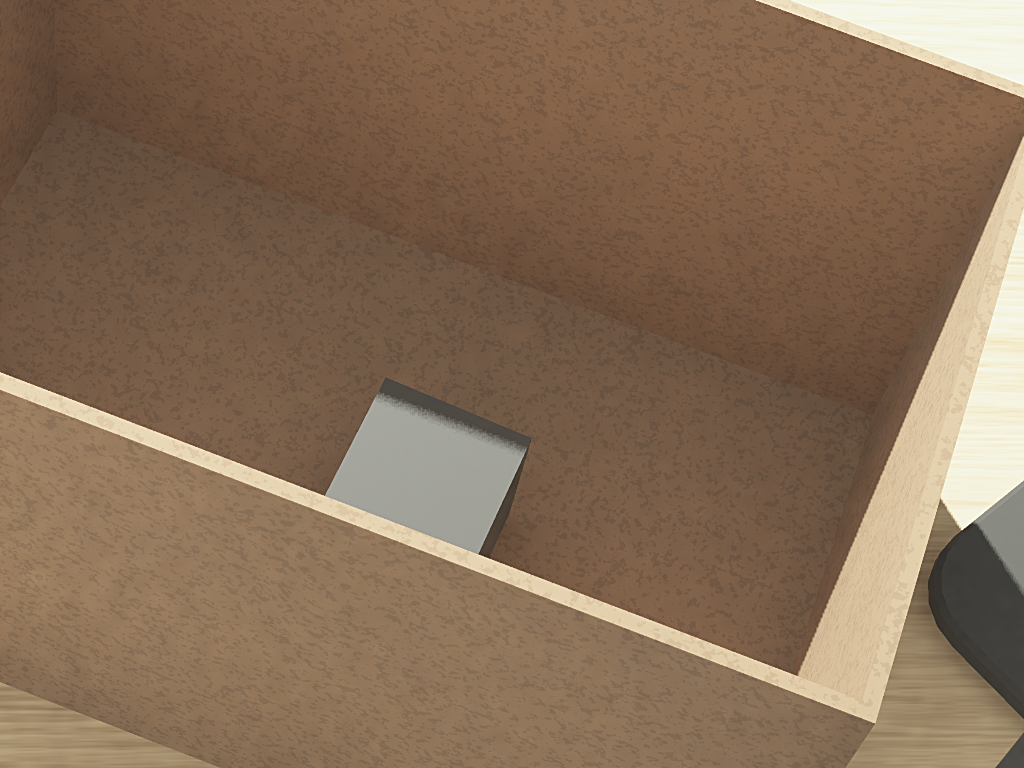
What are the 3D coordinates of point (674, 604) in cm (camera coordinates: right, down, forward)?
(5.0, 6.8, 75.0)

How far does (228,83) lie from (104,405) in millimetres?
110

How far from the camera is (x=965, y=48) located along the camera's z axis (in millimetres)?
892

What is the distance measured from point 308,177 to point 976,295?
0.837ft

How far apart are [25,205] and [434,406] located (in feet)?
0.552

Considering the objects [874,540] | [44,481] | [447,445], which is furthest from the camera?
[447,445]

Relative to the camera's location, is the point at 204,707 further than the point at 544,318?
No

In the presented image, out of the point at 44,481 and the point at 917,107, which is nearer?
the point at 44,481

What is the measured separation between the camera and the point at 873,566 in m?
0.633

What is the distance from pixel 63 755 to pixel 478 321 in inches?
7.83

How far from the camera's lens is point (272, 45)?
2.454 feet

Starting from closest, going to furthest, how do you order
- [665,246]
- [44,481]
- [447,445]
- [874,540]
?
[44,481], [874,540], [447,445], [665,246]

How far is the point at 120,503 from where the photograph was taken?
23.24 inches

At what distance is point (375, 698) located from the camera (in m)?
0.631

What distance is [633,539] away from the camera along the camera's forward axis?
2.493 ft

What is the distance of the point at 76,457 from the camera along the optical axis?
1.899 ft

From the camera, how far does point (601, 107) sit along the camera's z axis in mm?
719

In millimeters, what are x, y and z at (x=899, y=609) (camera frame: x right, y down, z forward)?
(91, 53, 568)

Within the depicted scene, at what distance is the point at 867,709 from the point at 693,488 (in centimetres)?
22.5

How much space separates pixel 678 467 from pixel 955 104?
0.542 ft

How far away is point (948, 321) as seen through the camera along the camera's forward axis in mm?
675

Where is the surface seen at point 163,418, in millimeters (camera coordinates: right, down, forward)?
(-109, 11, 758)

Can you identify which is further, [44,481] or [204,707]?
[204,707]
